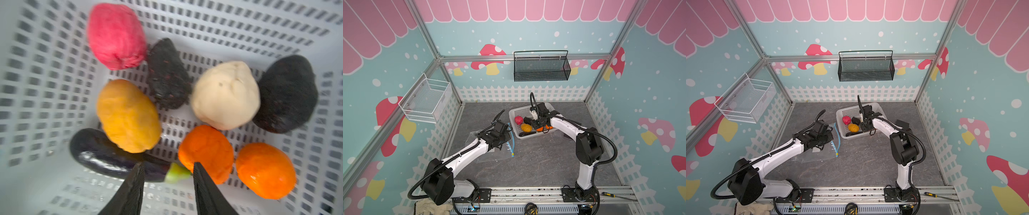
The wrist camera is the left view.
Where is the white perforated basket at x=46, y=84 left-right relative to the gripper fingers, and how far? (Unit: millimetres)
Something like 130 millimetres to the left.
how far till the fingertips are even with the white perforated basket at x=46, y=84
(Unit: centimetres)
The white perforated basket at x=46, y=84 is 6.3 centimetres ahead.
